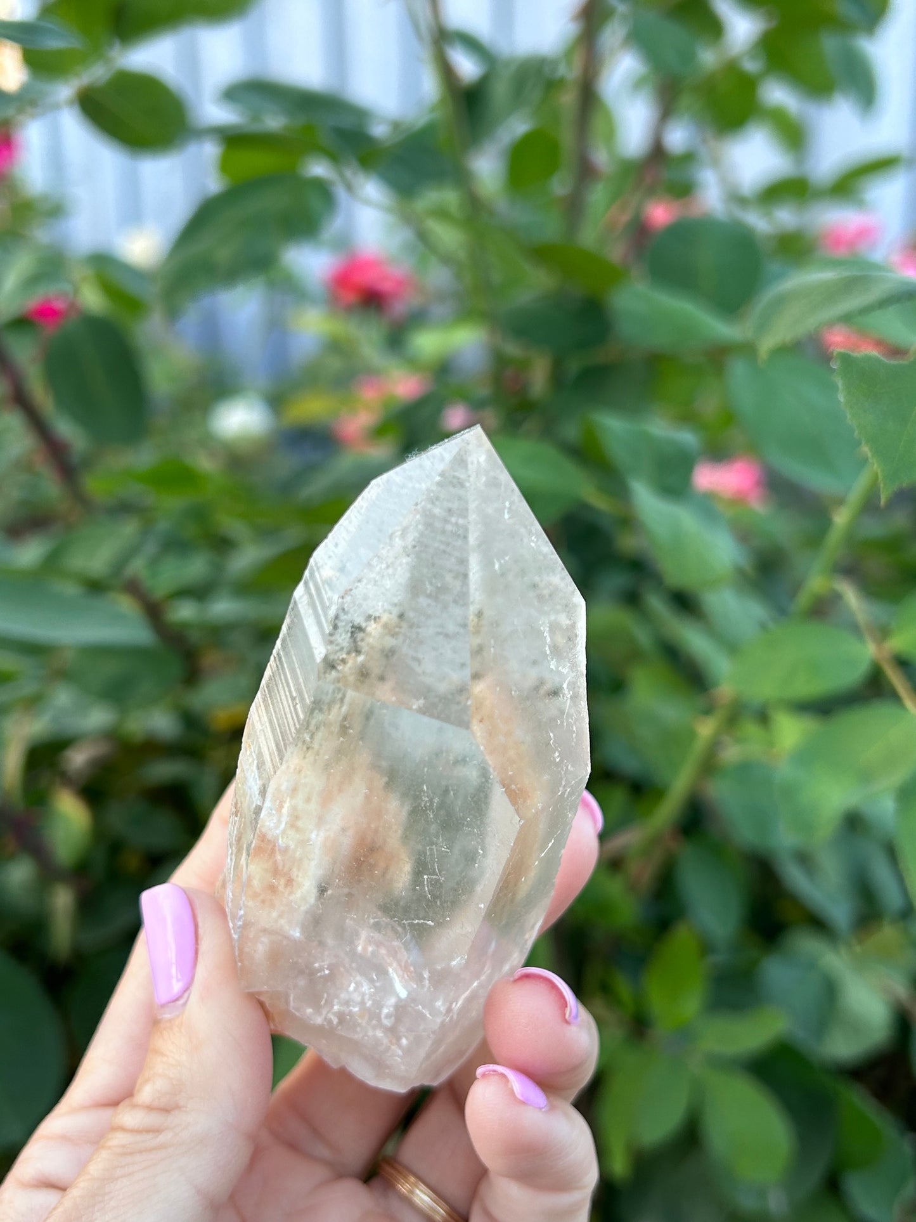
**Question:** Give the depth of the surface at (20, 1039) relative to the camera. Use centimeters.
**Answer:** 35.5 centimeters, roughly.

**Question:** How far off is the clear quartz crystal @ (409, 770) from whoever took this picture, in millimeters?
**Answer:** About 226 millimeters.

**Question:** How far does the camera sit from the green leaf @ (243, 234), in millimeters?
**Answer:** Somewhere near 374 millimeters.

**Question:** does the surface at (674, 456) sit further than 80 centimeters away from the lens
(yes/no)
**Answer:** No.

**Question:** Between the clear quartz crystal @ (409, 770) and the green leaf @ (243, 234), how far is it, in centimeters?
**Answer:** That's roughly 19.4 centimeters.

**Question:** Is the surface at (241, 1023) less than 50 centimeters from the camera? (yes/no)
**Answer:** Yes.

